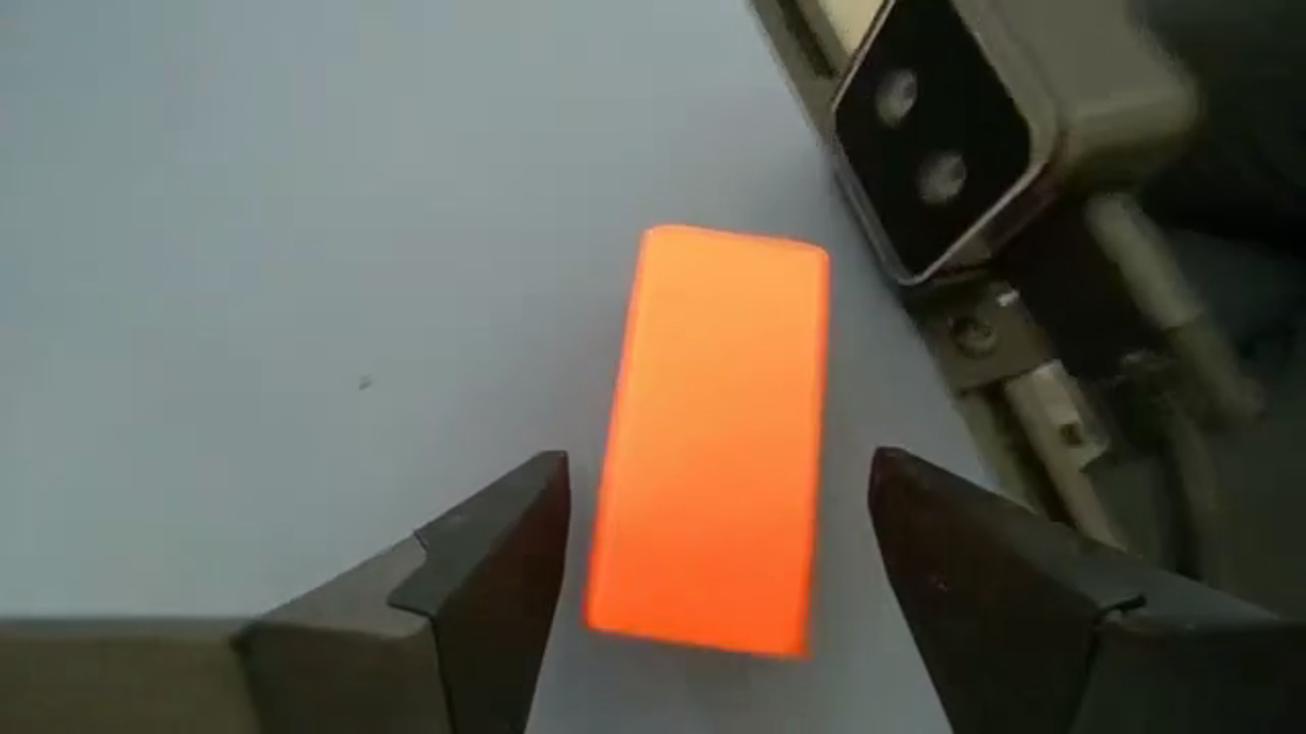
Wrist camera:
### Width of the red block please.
Around 3.1 cm.

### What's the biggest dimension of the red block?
Around 6.1 cm.

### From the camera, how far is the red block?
Around 9.5 cm.

